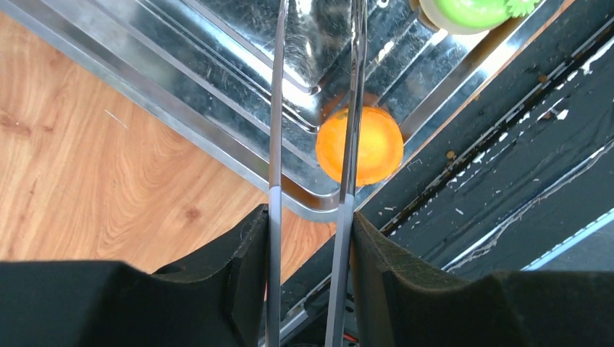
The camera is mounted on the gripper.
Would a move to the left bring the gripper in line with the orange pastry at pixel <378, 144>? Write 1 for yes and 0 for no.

0

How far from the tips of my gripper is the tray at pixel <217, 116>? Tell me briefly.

I estimate 0.143 m.

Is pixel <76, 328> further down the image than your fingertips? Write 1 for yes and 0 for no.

1.

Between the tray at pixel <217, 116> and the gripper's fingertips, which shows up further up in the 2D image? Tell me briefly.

The tray at pixel <217, 116> is further up in the 2D image.

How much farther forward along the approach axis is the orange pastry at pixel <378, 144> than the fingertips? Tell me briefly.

About 0.081 m.

